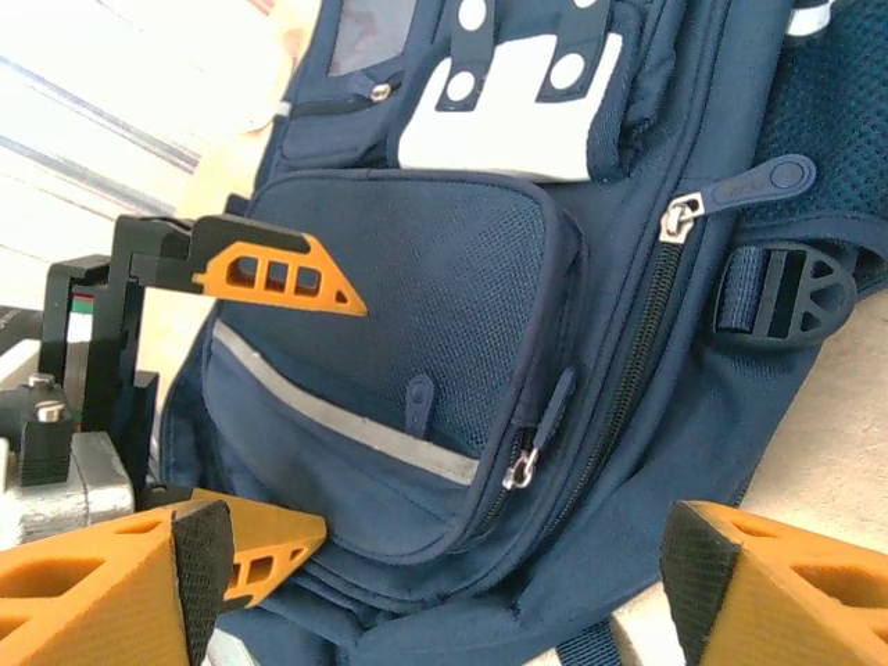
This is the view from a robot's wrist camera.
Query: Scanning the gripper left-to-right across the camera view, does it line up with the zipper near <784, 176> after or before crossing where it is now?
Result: after
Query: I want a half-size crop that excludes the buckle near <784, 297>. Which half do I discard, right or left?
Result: right
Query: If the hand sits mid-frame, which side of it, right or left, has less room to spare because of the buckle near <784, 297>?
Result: right
